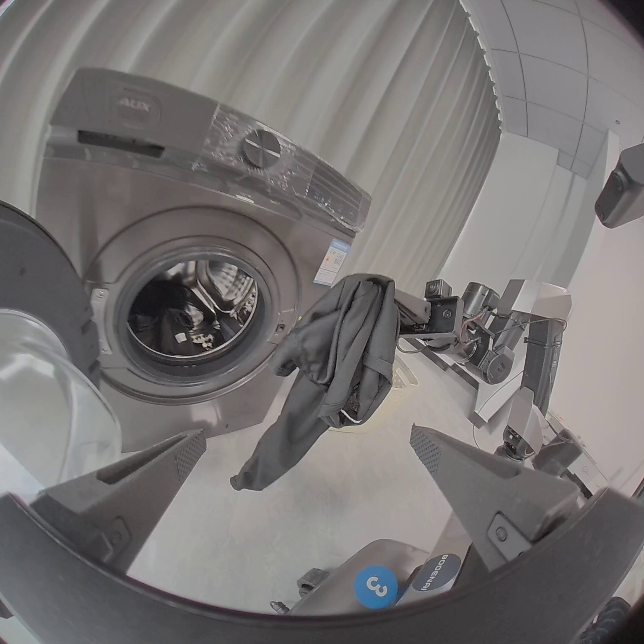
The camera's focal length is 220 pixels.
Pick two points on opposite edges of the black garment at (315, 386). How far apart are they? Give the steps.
Physical size ≈ 13.0 cm
Edge pixels: (273, 353), (362, 422)
Size in pixels = √((362 - 273)² + (422 - 353)²) = 113 px
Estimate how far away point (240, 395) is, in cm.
59.2
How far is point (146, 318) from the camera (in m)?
0.476
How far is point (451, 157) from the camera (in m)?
1.139
